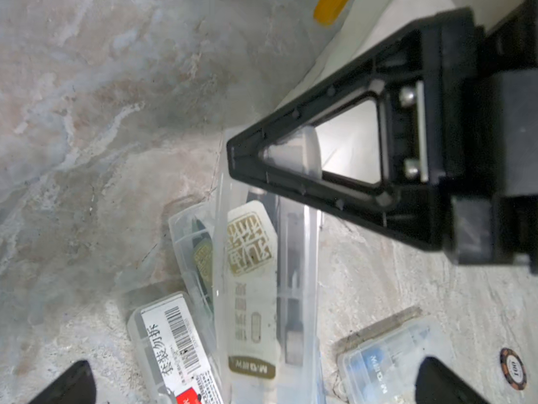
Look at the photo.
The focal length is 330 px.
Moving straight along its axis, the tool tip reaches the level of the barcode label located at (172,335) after 9cm.
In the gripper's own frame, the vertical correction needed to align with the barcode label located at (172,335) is 9cm down.
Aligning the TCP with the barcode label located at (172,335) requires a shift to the left.
